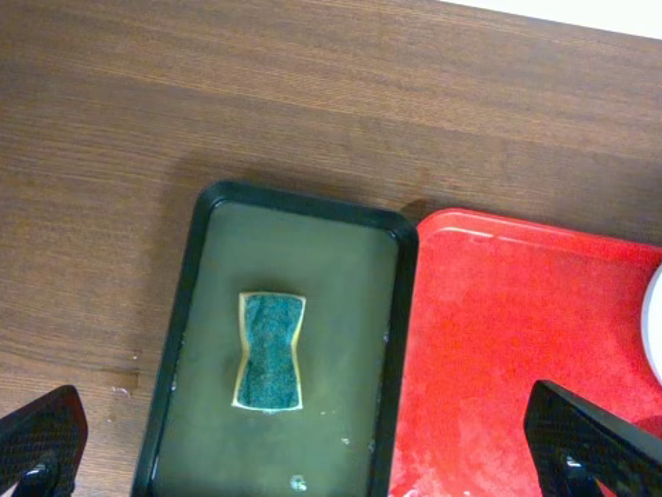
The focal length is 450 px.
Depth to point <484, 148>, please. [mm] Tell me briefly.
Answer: About 454 mm.
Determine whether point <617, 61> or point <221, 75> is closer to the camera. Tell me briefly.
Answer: Point <221, 75> is nearer.
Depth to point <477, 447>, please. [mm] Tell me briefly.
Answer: Somewhere near 388 mm.
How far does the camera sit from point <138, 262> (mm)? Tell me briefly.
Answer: Maybe 385 mm.
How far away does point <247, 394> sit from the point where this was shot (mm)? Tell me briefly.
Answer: Approximately 344 mm.
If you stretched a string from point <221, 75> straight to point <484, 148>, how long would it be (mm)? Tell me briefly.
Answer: Straight line: 270 mm.
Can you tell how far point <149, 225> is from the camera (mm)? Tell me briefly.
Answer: That's 393 mm.
